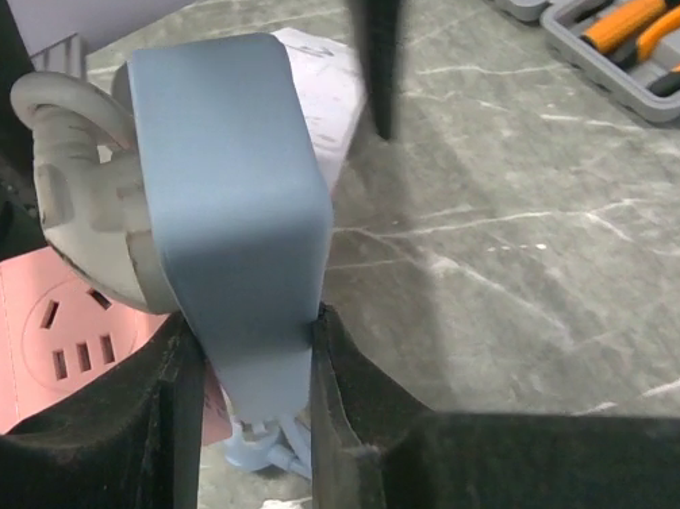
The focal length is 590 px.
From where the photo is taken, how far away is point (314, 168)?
0.091m

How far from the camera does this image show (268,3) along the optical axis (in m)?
0.568

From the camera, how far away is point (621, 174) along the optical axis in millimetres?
388

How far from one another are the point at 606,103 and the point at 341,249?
0.205 metres

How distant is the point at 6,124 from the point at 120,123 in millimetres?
34

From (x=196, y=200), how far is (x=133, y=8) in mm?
634

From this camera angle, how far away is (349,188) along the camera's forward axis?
440 mm

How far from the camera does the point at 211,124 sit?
0.297 feet

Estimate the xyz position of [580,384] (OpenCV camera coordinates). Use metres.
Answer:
(0.131, 0.071, 0.338)

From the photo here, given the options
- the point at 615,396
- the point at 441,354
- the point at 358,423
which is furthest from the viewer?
the point at 441,354

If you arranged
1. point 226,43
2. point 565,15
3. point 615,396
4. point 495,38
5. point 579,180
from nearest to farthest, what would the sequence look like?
point 226,43 < point 615,396 < point 579,180 < point 565,15 < point 495,38

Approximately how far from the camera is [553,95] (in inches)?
16.88

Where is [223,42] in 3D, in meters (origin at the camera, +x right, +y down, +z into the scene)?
(-0.020, -0.036, 0.098)

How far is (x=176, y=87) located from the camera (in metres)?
0.093

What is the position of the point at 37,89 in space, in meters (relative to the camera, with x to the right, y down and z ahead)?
(-0.061, -0.033, 0.111)

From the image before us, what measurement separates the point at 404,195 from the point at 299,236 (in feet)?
1.117

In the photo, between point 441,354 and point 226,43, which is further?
point 441,354

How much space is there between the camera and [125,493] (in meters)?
0.061

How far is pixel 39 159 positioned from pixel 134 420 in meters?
0.064

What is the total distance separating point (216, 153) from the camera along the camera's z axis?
0.089 metres

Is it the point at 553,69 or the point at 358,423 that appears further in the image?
the point at 553,69

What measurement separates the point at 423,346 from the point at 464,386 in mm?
34

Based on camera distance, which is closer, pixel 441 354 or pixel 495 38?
pixel 441 354
